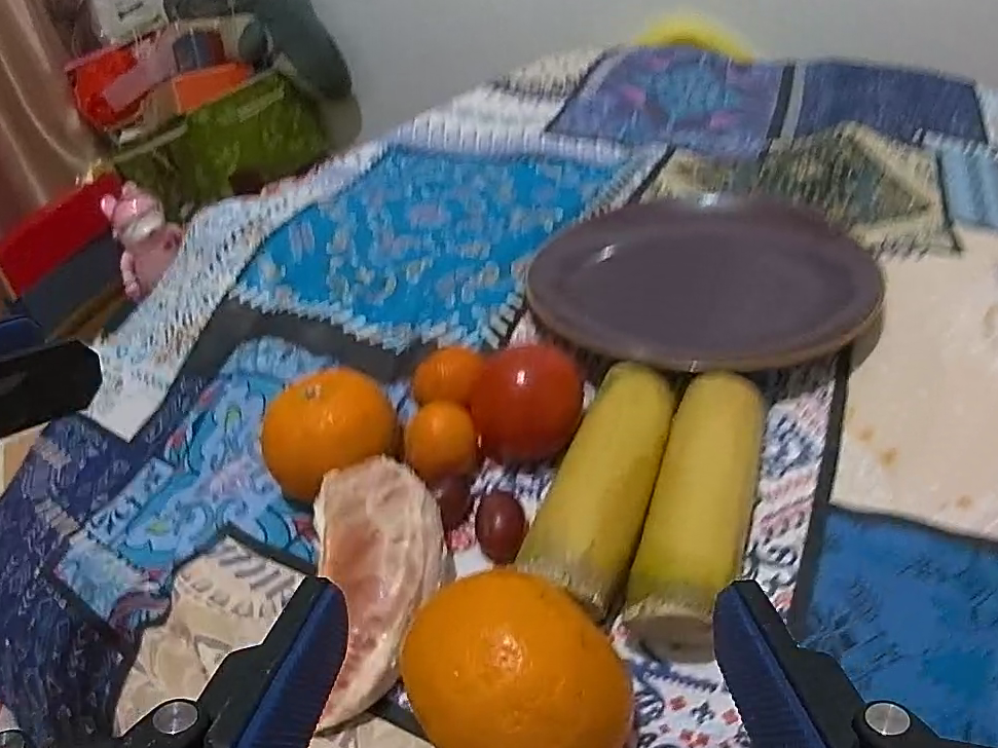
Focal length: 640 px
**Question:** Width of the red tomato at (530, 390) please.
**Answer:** 4.7 cm

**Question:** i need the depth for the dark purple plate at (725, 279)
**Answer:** 33.4 cm

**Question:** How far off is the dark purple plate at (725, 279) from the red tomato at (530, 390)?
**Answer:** 15.0 cm

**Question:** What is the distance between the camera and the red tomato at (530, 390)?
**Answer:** 25.6 cm

